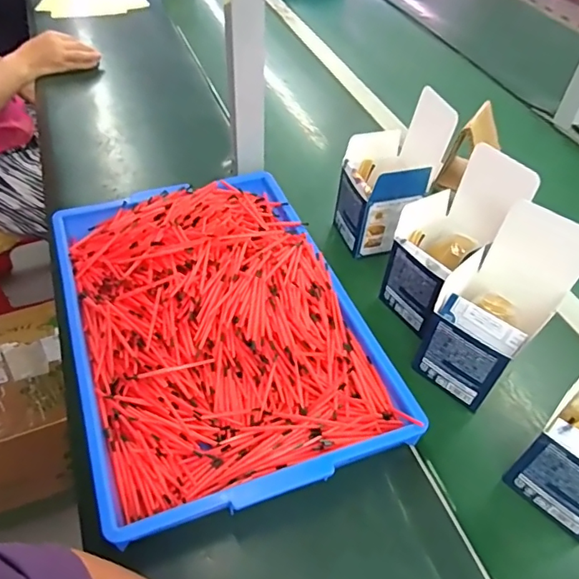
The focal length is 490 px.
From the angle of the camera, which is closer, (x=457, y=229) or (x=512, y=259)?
(x=512, y=259)

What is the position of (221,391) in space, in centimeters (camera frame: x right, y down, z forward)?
(-6.7, 10.1, 47.2)

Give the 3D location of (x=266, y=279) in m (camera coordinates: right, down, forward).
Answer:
(-0.026, -0.009, 0.525)

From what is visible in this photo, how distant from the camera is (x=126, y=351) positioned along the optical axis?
0.473 m

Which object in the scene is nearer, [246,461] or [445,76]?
[246,461]

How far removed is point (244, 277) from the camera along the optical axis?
20.63 inches

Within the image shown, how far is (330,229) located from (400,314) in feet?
0.627

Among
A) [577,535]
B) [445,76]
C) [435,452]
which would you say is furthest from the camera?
[445,76]

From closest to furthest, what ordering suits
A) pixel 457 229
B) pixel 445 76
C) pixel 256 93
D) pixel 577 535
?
pixel 577 535
pixel 457 229
pixel 256 93
pixel 445 76

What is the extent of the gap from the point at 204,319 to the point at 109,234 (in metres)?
0.185

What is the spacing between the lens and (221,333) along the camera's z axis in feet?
1.624

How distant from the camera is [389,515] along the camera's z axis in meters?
0.422

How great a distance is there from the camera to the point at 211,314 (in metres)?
0.501

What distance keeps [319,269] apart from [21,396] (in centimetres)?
65.1

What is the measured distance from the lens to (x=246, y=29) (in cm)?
61.2

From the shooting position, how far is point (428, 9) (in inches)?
52.63

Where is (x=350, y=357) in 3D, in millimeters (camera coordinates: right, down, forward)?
(61, 70, 494)

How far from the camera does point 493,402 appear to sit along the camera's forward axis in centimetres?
52.5

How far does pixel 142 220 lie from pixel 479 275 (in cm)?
38.7

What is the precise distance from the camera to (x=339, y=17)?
4.704ft

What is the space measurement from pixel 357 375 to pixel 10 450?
2.327 ft

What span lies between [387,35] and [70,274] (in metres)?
1.107
